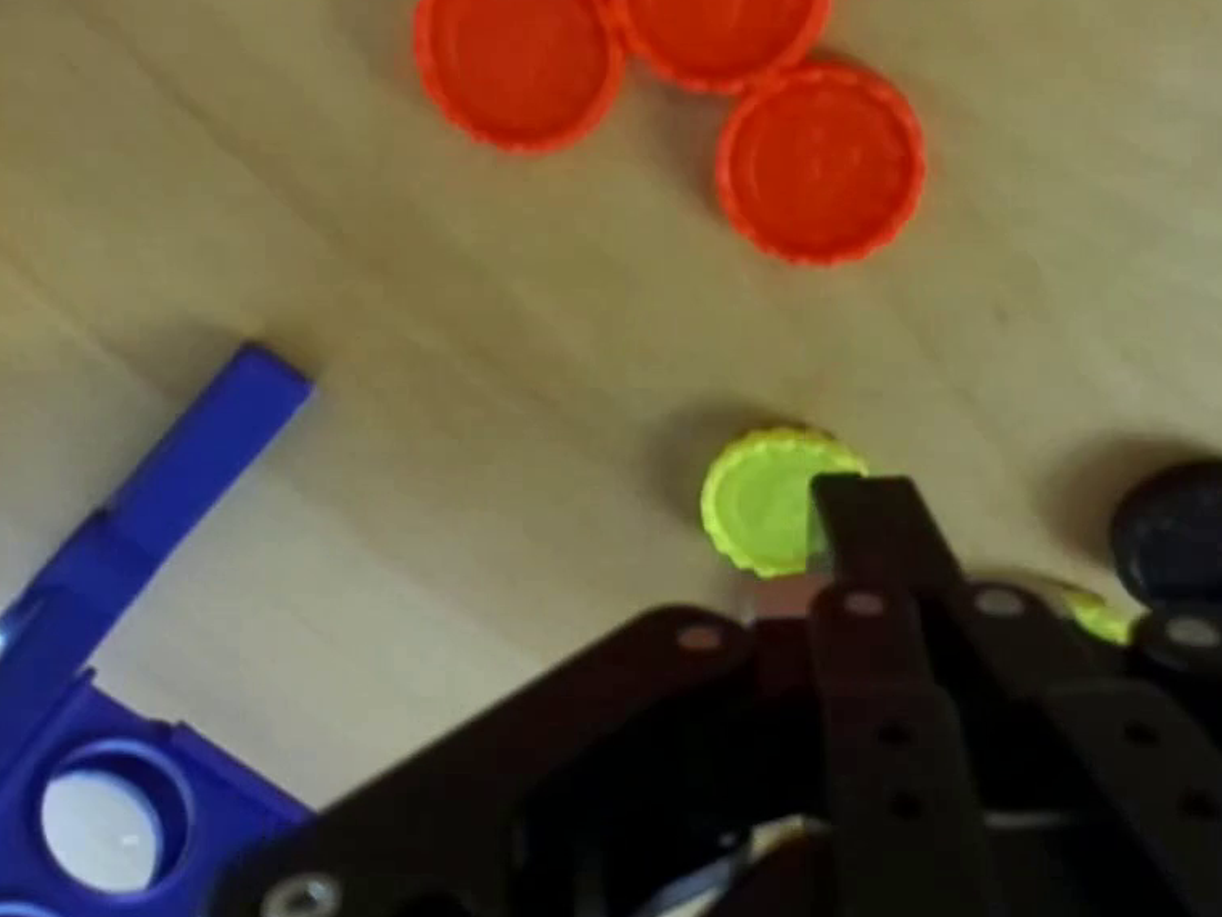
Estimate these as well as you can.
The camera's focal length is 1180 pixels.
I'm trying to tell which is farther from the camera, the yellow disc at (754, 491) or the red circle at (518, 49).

The yellow disc

